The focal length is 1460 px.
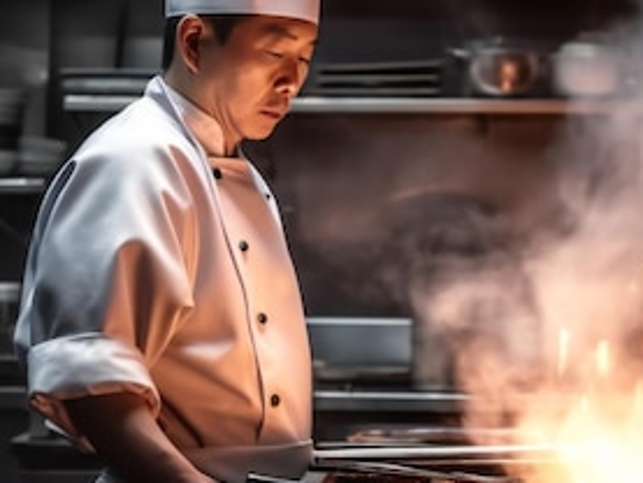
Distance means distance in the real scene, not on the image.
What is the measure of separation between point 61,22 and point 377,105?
1323 mm

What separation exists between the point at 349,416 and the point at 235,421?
2.10m

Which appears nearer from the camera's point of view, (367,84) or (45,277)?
(45,277)

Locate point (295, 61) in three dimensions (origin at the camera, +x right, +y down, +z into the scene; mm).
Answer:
(-42, -294, 2394)

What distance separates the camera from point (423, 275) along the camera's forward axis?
5057 millimetres

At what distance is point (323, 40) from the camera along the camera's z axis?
16.9ft

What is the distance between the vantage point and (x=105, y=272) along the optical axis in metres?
2.04

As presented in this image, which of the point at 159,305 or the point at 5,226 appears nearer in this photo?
the point at 159,305

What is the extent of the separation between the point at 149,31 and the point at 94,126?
57 cm

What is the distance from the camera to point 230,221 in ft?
7.84

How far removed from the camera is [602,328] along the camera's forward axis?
4764 millimetres

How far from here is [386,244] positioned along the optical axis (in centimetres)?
508

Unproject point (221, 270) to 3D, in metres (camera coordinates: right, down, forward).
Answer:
(-0.15, 0.04, 2.28)

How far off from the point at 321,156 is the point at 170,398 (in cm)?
293

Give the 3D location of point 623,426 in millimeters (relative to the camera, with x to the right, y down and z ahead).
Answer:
(761, 466, 3676)

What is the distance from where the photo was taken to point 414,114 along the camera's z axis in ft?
16.2

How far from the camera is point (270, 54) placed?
7.77ft

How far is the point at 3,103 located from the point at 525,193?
1783 millimetres

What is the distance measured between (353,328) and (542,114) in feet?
3.19

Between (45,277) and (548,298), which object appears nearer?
(45,277)

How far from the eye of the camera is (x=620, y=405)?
13.6ft
